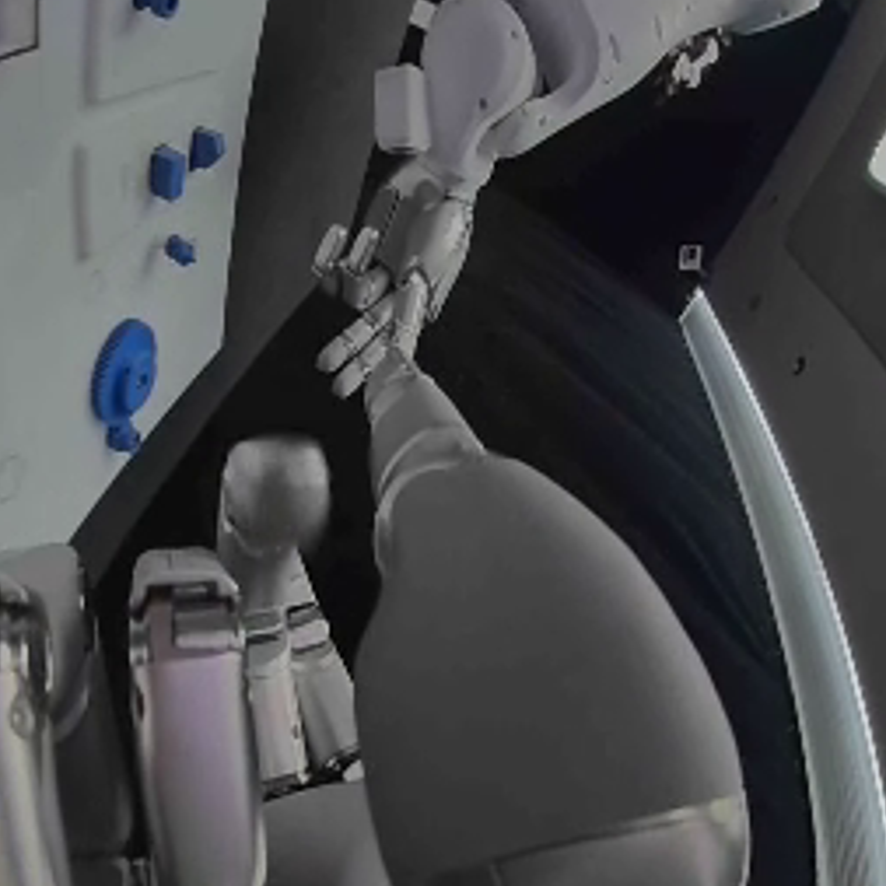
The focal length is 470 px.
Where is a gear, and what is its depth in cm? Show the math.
Position in the image: (120, 383)
Edges: (124, 323), (124, 453)
Span in the image = 453 − 323 = 130 px
Real span ≈ 7.9 cm
Depth = focal length × real span ÷ span in the image = 470 × 7.9 ÷ 130 = 28.6 cm
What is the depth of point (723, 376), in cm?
215.0
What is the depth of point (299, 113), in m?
0.41
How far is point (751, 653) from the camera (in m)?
1.16
